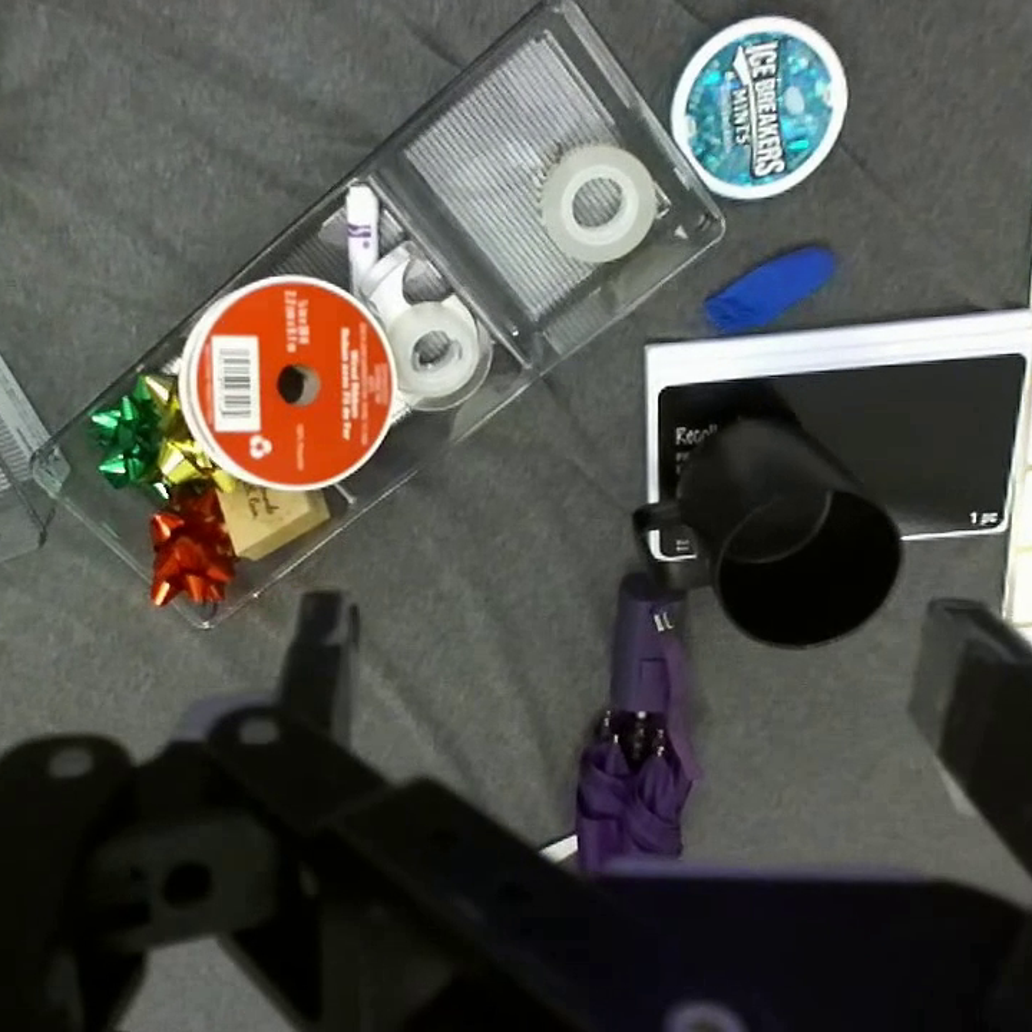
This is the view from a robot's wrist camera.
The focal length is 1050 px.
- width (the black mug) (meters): 0.082
